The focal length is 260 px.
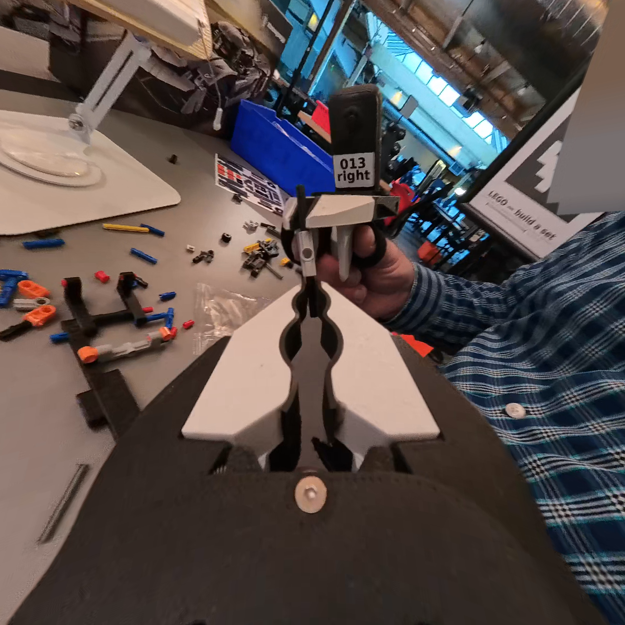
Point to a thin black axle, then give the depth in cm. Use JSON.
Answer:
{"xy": [302, 206], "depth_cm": 13.4}

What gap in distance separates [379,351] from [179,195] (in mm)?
386

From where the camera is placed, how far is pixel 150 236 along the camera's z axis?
0.940 ft

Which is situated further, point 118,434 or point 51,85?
point 51,85

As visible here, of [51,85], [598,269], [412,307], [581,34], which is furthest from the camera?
[581,34]

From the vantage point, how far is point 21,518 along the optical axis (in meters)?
0.120

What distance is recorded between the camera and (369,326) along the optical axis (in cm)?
10.0

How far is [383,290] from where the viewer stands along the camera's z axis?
0.264 metres

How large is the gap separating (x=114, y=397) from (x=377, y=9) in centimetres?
709.4

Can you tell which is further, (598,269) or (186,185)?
(186,185)

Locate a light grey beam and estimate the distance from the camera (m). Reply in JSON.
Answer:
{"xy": [307, 253], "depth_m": 0.139}

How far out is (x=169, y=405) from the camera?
0.070 metres

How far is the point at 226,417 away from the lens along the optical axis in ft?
0.220

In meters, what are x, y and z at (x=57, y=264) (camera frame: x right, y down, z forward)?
(-0.203, -0.038, 0.208)

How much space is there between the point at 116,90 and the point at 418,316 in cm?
41.8

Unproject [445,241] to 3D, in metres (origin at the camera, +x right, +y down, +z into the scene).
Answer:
(2.412, -1.284, 4.756)

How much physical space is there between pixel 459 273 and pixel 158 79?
71.2 cm

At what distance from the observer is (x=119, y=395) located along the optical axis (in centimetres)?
16.5

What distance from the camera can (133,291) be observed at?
23.0 cm
